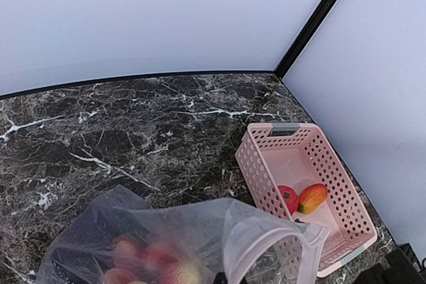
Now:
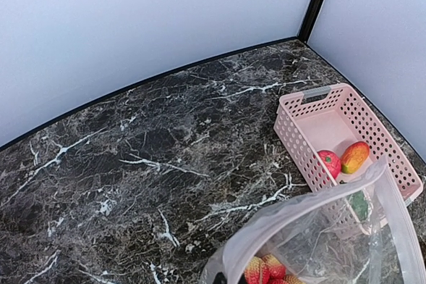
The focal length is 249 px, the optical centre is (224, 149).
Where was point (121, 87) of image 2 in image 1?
[89, 78]
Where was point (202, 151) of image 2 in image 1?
[157, 163]
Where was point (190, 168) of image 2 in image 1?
[142, 178]
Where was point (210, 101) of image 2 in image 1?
[175, 114]
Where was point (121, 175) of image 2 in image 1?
[68, 170]
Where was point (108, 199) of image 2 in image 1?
[49, 192]
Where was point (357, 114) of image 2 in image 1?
[321, 156]
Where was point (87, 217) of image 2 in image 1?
[23, 207]
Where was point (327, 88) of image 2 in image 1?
[297, 126]
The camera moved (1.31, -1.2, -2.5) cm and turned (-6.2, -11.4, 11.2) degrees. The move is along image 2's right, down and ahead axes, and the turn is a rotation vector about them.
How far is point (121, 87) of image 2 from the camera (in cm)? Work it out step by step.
Match in image 1: (89, 78)
Lens distortion: too large to triangulate
Depth ≈ 55.5 cm
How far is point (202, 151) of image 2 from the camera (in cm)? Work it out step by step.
Match in image 1: (157, 163)
Lens distortion: small
Without the rotation = (157, 163) rotated by (6.2, 11.4, -11.2) degrees = (209, 144)
Parallax in x = 209 - 202 = 7 px, too small to triangulate
Depth ≈ 46.8 cm
